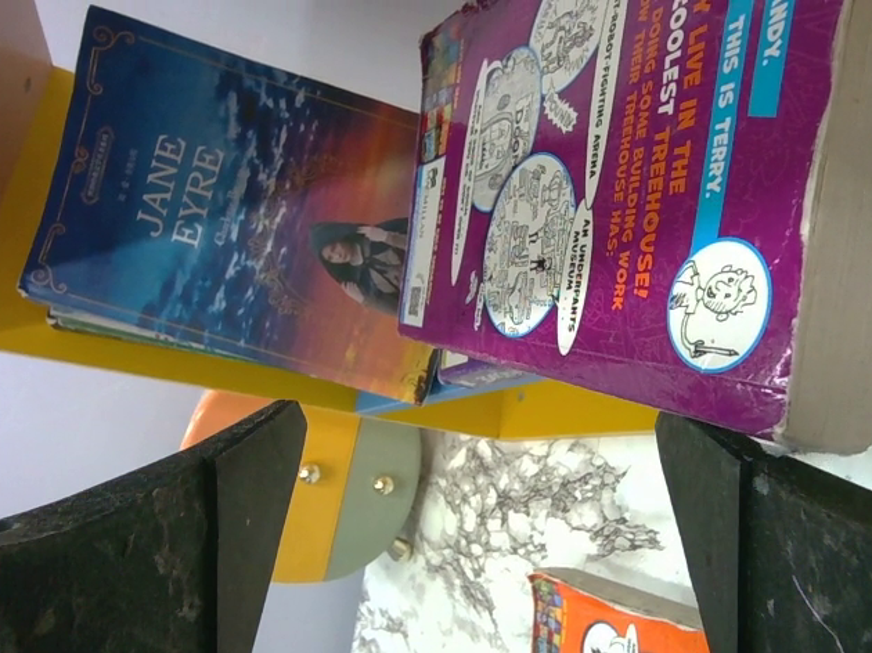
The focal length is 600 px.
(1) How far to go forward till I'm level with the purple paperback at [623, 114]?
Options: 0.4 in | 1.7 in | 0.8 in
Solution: 1.7 in
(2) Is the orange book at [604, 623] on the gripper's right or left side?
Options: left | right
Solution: right
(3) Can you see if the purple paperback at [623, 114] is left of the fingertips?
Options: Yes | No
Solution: No
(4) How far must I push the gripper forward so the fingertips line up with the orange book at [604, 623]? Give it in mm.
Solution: 9 mm
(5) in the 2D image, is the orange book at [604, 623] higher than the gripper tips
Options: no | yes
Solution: no
